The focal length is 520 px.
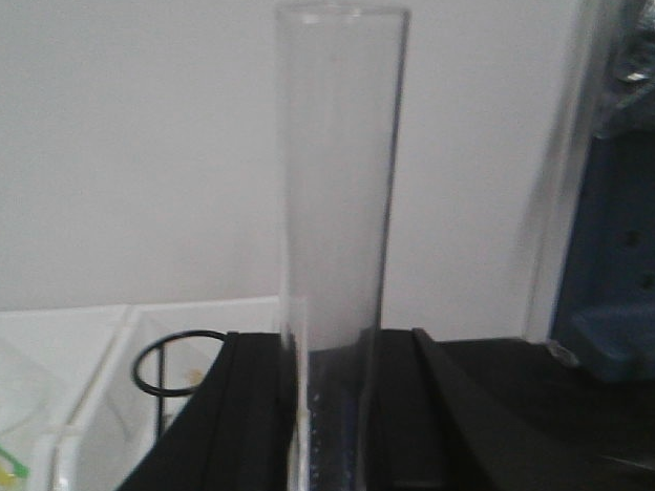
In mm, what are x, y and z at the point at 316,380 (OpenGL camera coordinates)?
(-2, -25, -98)

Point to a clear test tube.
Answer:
[341,206]

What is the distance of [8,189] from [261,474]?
0.55 metres

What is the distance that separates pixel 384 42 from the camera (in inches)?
3.27

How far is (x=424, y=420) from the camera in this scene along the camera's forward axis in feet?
0.28

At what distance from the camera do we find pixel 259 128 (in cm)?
51.8

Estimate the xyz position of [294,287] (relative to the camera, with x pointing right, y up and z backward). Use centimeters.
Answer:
(-0.6, -0.8, -9.7)

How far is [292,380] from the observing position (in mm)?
96

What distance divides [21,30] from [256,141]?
0.750 ft

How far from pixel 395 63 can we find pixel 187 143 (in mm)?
464

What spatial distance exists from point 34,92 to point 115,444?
1.072ft

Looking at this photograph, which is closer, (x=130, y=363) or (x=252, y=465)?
(x=252, y=465)

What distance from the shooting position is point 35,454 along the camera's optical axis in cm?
34.8

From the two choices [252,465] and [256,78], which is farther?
[256,78]

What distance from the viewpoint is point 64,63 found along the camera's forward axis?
480mm

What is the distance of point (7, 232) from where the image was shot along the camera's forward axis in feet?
1.77

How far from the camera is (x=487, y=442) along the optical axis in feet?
0.24

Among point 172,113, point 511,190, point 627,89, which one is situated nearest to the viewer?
point 627,89
